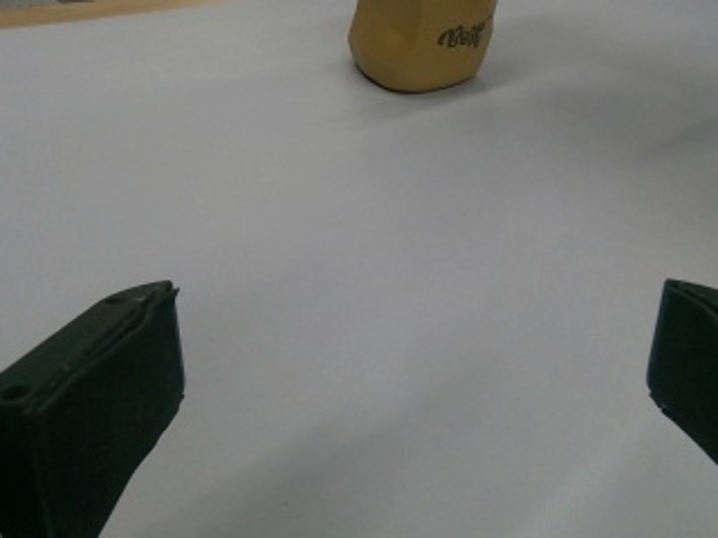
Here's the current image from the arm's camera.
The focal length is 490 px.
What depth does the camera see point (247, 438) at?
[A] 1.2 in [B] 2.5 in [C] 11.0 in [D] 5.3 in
[D]
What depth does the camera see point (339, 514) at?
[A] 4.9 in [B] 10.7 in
[A]
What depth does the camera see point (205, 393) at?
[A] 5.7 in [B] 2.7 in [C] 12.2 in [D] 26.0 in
[A]
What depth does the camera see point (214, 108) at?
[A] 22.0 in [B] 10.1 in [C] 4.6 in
[B]
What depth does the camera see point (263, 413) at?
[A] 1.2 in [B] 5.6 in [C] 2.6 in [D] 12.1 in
[B]
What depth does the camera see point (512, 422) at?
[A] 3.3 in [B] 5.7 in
[B]
